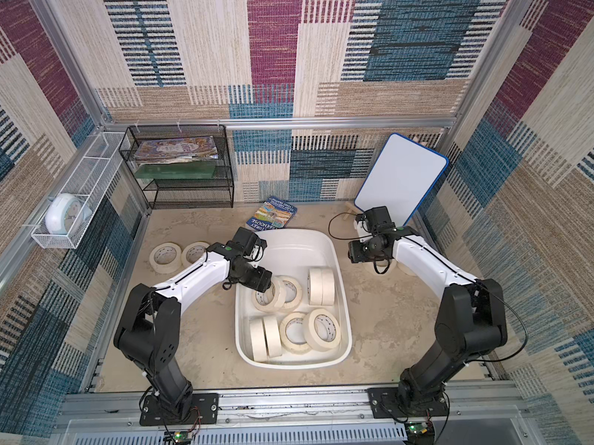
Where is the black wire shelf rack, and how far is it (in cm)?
(201, 177), 95.5 cm
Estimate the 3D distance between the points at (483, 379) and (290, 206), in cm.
84.1
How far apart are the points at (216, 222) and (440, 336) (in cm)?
88.2
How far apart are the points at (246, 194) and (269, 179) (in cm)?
12.7
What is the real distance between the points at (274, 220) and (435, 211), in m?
0.66
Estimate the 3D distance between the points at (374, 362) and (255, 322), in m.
0.37
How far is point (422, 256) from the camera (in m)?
0.58
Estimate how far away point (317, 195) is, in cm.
126.4
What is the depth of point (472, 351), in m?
0.48
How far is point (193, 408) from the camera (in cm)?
74.0
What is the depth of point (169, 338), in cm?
46.8
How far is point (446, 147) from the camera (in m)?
1.03
